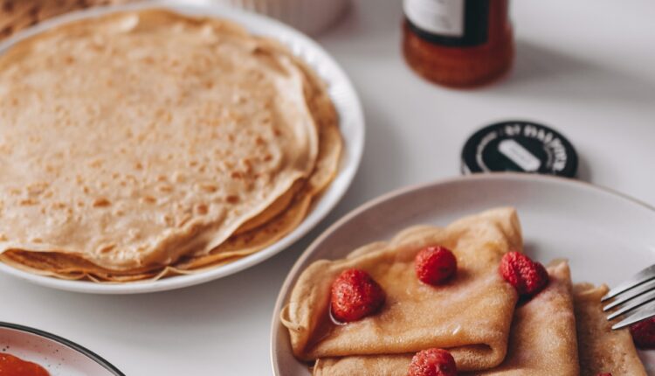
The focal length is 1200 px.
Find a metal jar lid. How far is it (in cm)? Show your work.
Location: (519, 149)
Edges: (464, 148), (576, 154)
Apparent size = sqrt((576 - 464)^2 + (154 - 148)^2) = 112 px
Physical size: about 6.3 cm
Depth = focal length * physical size / apparent size = 1200 * 6.3 / 112 = 67.5 cm
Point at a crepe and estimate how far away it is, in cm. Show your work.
Location: (417, 301)
Edges: (288, 327), (520, 248)
Apparent size = sqrt((520 - 288)^2 + (327 - 248)^2) = 245 px
Physical size: about 11.4 cm
Depth = focal length * physical size / apparent size = 1200 * 11.4 / 245 = 55.8 cm
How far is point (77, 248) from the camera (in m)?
0.60
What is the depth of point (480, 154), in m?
0.67
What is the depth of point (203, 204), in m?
0.63
